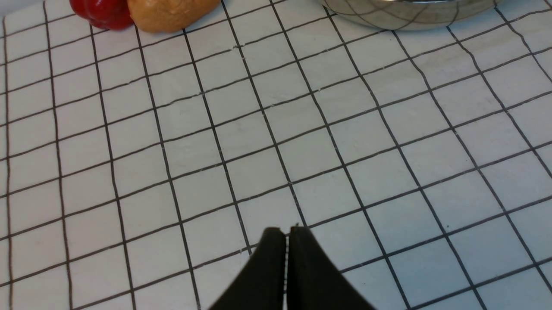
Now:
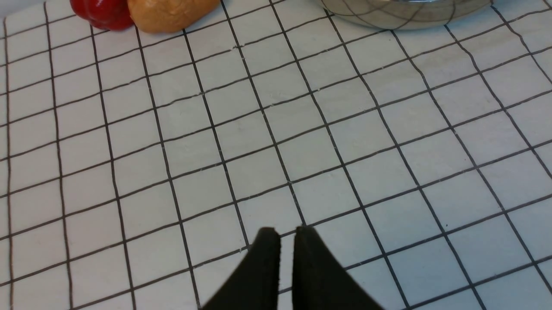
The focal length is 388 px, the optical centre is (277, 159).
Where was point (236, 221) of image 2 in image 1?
[236, 221]
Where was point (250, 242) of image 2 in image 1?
[252, 242]
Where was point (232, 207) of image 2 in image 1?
[232, 208]
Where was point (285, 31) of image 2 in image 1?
[286, 30]
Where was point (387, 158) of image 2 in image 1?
[388, 159]
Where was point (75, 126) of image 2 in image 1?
[75, 126]
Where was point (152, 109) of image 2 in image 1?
[152, 109]
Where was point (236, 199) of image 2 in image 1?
[237, 200]
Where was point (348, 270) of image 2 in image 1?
[347, 271]
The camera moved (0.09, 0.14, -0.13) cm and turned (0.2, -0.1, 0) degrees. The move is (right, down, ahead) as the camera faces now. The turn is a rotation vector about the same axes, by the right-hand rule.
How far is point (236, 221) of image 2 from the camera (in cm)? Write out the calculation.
In image 1: (236, 221)
Lens distortion: small
Corrected for the turn = (236, 221) rotated by (-0.2, 0.1, 0) degrees = (237, 222)
Shift in x = 237 - 236 = 1 px, too small to triangulate
Depth ≈ 31.1 cm
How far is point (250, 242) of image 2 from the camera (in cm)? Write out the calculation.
In image 1: (252, 242)
Lens distortion: small
Corrected for the turn = (252, 242) rotated by (-0.2, 0.1, 0) degrees = (253, 243)
Shift in x = 253 - 250 = 3 px, too small to triangulate
Depth ≈ 30.3 cm
